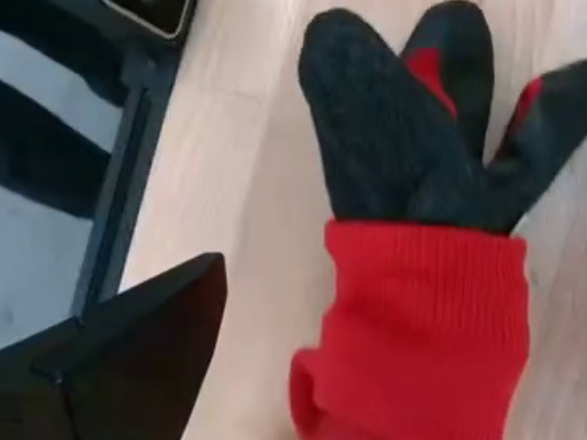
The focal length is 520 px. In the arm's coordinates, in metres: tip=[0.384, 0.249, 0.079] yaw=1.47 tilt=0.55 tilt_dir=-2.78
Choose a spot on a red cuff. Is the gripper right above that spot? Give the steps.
Red cuff: pixel (405, 381)
Spot straight below the gripper: (422, 272)
Offset right in the image ≈ -0.005 m
Offset up in the image ≈ -0.028 m
Image right, in the arm's axes = (cos(yaw), sin(yaw)) = (cos(1.47), sin(1.47)) = (0.101, 0.995)
Image up, in the arm's axes = (-sin(yaw), cos(yaw)) = (-0.995, 0.101)
Move = offset right · image right + offset up · image up = -0.005 · (0.101, 0.995) + (-0.028) · (-0.995, 0.101) = (0.027, -0.008) m
Target = tip + move = (0.384, 0.249) + (0.027, -0.008) = (0.411, 0.241) m
Length of the move = √(0.027² + (-0.008)²) = 0.028 m
Lined up (within 0.02 m)? 0.028 ≥ 0.02, so no
